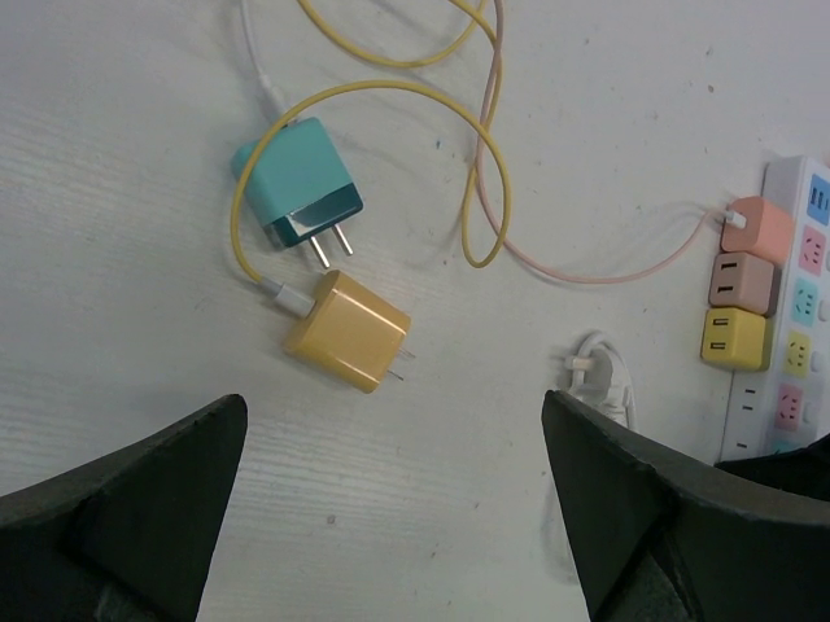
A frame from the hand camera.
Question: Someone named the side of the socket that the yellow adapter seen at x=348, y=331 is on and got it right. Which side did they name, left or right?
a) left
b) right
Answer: a)

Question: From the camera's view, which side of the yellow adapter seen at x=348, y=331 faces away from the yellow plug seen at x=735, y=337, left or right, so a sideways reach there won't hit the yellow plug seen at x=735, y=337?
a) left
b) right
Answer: a)

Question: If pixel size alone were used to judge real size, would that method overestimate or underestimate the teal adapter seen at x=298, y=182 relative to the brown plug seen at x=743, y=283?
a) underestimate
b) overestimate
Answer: b)

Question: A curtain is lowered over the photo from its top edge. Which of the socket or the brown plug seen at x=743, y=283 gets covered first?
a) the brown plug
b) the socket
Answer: a)

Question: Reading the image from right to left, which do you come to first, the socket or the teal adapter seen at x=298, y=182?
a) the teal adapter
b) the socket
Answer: b)

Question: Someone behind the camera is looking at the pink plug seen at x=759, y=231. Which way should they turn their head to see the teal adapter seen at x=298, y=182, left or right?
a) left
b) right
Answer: a)

